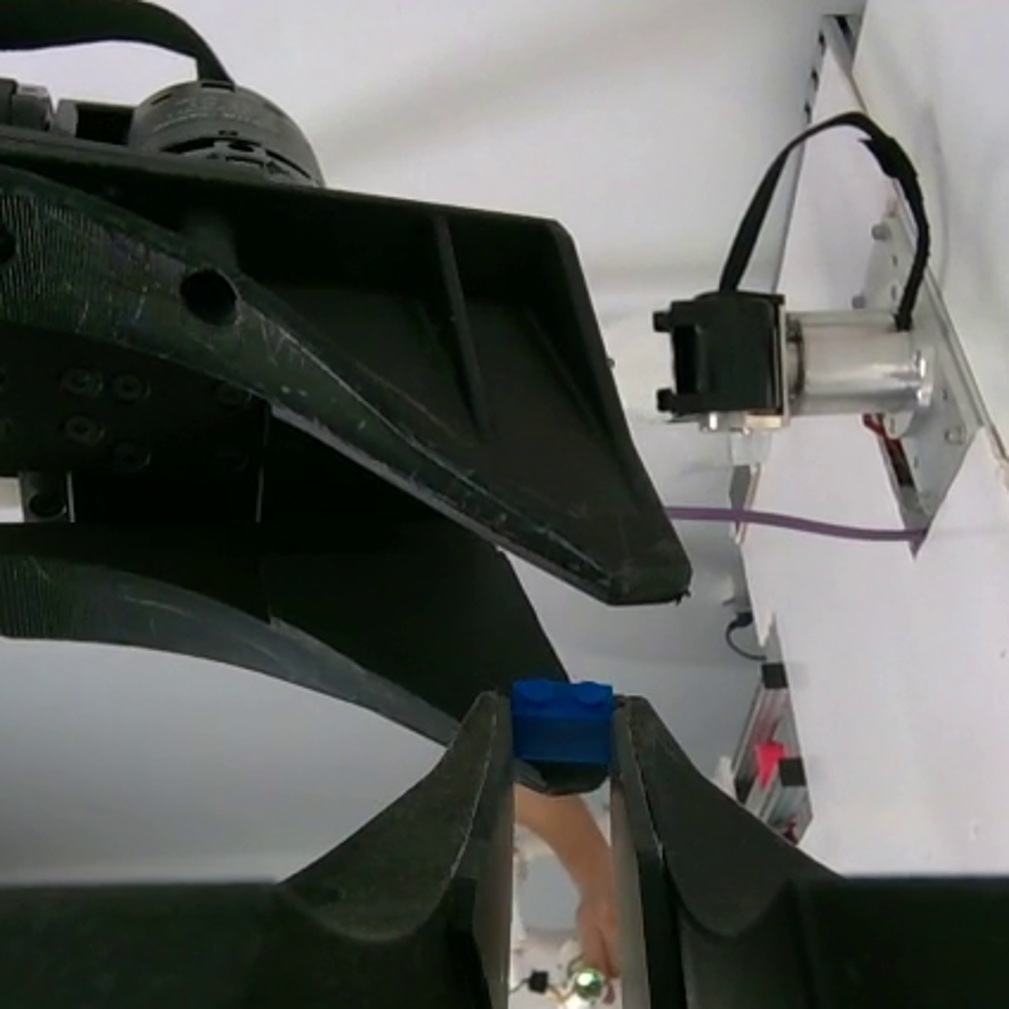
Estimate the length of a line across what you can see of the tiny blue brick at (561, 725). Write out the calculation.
Real size ≈ 1.2 cm
Edges: (560, 761), (564, 682)
Apparent size = √((564 - 560)² + (761 - 682)²) = 79 px
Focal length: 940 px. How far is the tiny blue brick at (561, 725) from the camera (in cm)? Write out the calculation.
Distance = focal length · real size / apparent size = 940 · 1.2 / 79 = 14.3 cm
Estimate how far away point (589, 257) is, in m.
0.945
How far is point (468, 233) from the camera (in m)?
0.167
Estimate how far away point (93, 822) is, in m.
1.988
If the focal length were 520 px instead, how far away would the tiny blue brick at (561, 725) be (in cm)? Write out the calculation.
Distance = focal length · real size / apparent size = 520 · 1.2 / 79 = 7.9 cm
